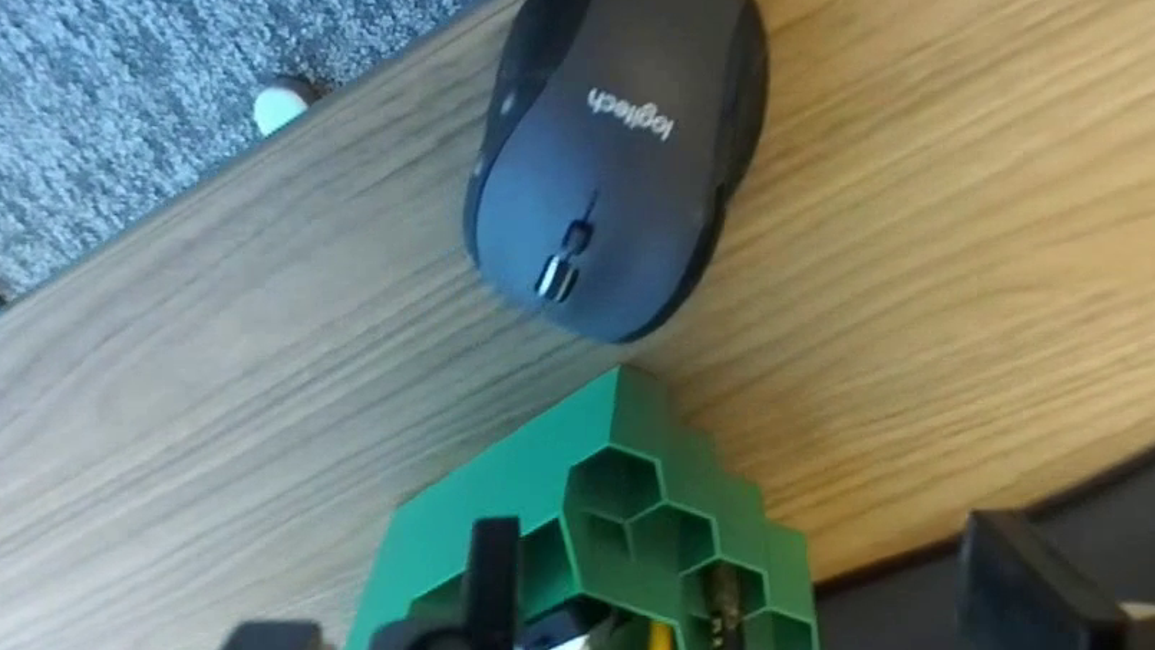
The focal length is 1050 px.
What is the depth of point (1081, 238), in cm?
28.0
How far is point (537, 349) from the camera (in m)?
0.325
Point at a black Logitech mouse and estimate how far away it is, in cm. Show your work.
Pixel: (630, 85)
Endpoints: (494, 93), (741, 176)
Apparent size = √((741 - 494)² + (176 - 93)²) = 261 px
Physical size ≈ 6.4 cm
Depth = focal length × physical size / apparent size = 1050 × 6.4 / 261 = 25.7 cm
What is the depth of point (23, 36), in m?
1.079
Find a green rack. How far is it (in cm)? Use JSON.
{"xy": [617, 491], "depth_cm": 31.1}
